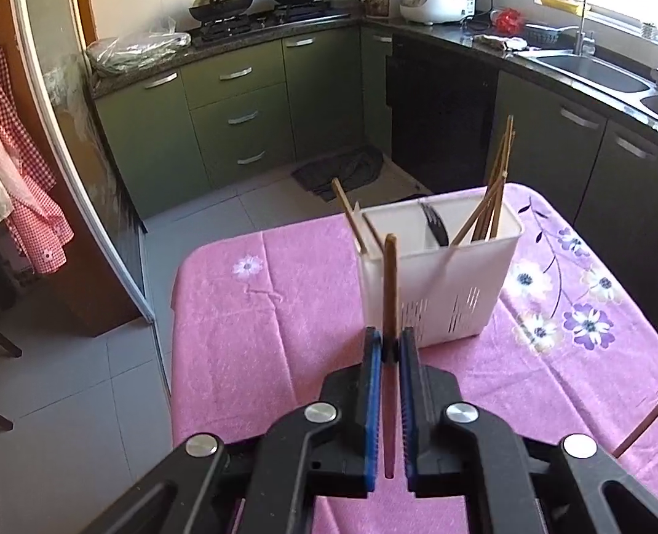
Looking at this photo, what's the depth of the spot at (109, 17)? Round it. 141 centimetres
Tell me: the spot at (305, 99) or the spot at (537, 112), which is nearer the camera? The spot at (537, 112)
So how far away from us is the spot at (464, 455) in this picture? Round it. 7 centimetres
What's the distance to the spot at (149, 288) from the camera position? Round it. 154 centimetres
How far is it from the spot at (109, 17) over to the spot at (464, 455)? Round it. 224 centimetres
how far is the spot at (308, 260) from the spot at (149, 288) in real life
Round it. 128 centimetres
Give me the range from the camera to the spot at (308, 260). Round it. 52 centimetres
